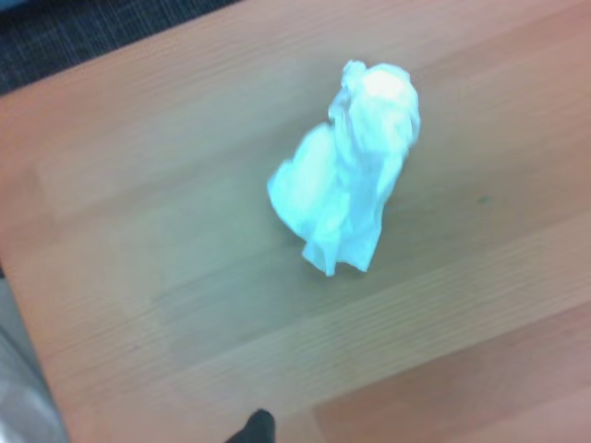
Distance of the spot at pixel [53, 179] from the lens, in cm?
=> approximately 28.1 cm
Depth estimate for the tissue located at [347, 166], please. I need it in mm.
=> approximately 253 mm
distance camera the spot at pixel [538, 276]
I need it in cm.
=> approximately 27.8 cm
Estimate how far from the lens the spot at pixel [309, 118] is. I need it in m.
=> approximately 0.280 m
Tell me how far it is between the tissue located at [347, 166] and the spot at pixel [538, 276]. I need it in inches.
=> approximately 4.5 in
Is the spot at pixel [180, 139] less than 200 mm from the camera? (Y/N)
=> N
